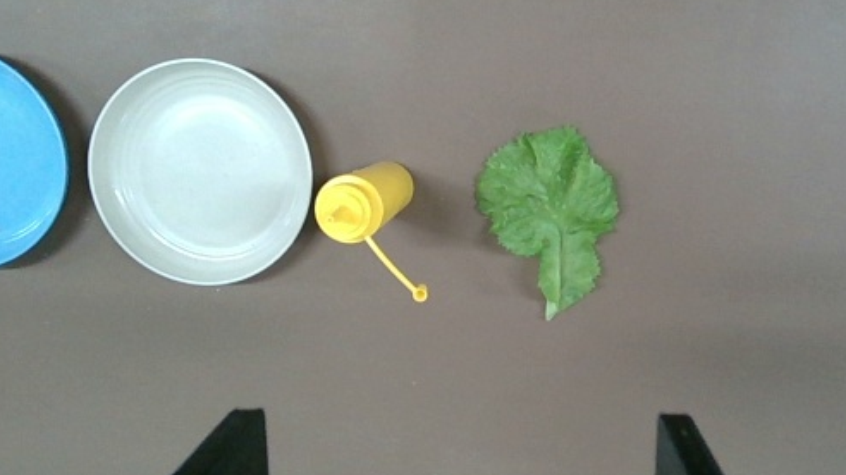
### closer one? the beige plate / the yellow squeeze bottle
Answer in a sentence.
The yellow squeeze bottle is nearer.

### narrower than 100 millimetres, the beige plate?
no

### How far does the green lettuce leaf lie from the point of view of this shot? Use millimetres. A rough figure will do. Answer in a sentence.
It's roughly 580 millimetres from the lens.

